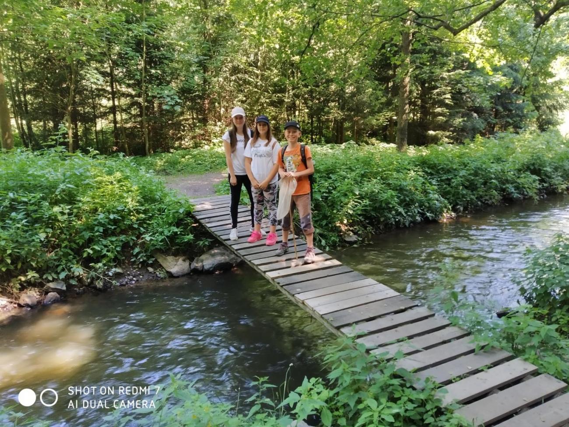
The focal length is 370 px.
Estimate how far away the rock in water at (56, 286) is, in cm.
644.5
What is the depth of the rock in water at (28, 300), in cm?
610.2
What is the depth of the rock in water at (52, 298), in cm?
628.1
